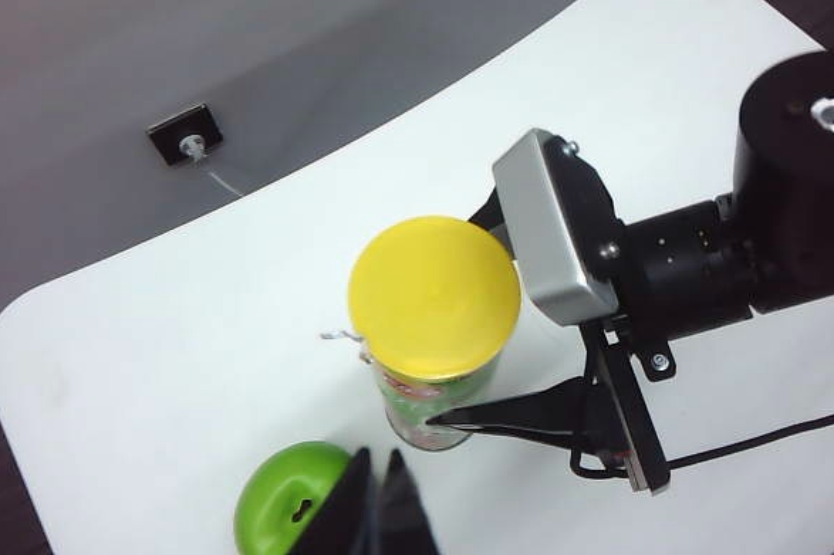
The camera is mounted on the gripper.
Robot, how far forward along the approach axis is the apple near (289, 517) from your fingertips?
Along where the gripper points, the separation between its tips and the apple near (289, 517) is 16 cm.
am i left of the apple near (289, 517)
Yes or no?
no
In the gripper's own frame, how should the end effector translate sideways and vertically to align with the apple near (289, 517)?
The sideways and vertical offset from the gripper's axis to the apple near (289, 517) is 7 cm left and 23 cm down.
